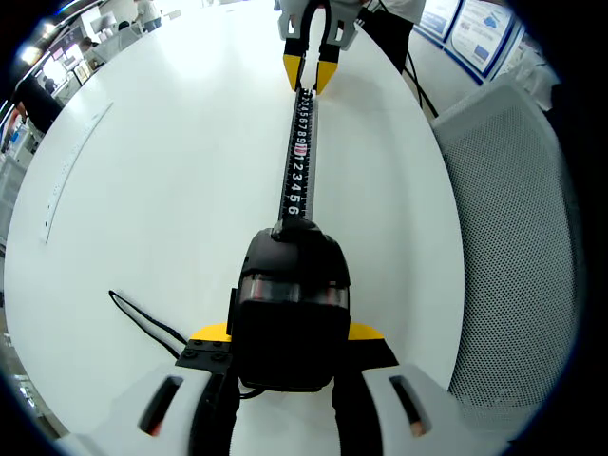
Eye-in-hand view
Tell me the distance from the viewpoint to the spot at (x=223, y=277). [m]
The range from the camera to the spot at (x=223, y=277) is 0.139 m.
Guess how far the spot at (x=417, y=200) is from the lens. [m]
Along the camera's viewing axis, the spot at (x=417, y=200) is 0.174 m out.
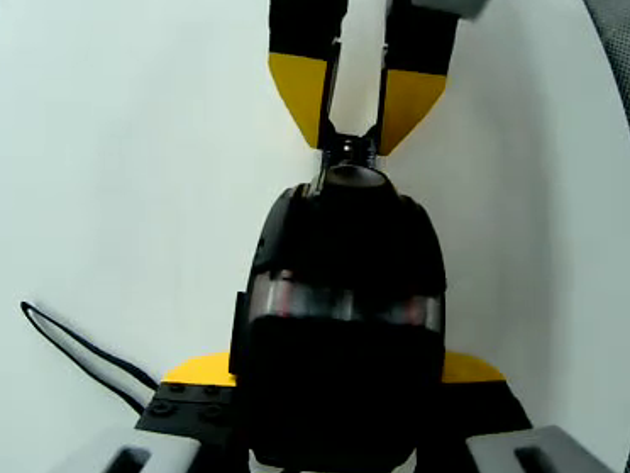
Tell me the distance from the viewpoint to the spot at (x=132, y=216). [m]
The range from the camera to the spot at (x=132, y=216) is 0.153 m.
Guess how far the spot at (x=556, y=4) is from the lens. [m]
Along the camera's viewing axis, the spot at (x=556, y=4) is 0.176 m out.
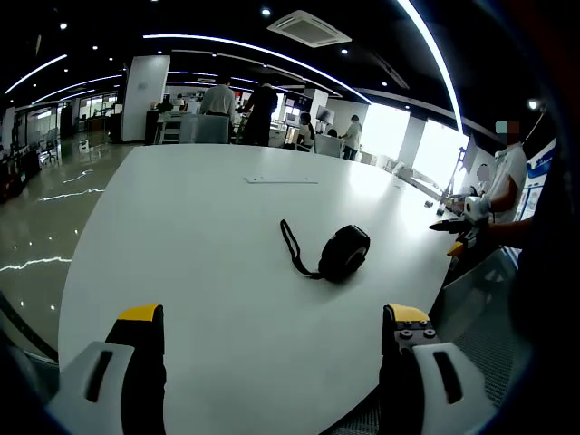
Tell me the distance from the viewpoint to the spot at (x=187, y=132). [m]
The range from the camera to the spot at (x=187, y=132) is 1.379 m.
Guess how far the spot at (x=197, y=164) is from the lens. [m]
Along the camera's viewing axis, the spot at (x=197, y=164) is 0.640 m out.
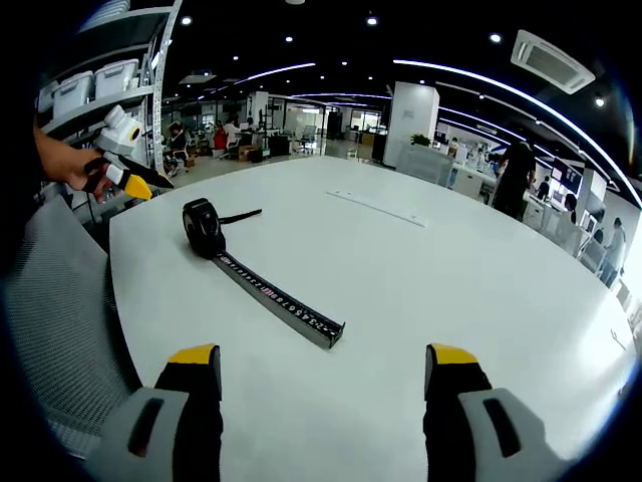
Tell me the distance from the viewpoint to the spot at (x=321, y=146). [m]
The range from the camera to the spot at (x=321, y=146) is 4.937 m.
Guess how far the spot at (x=396, y=96) is from the lens. [m]
Along the camera's viewing axis, the spot at (x=396, y=96) is 4.277 m out.
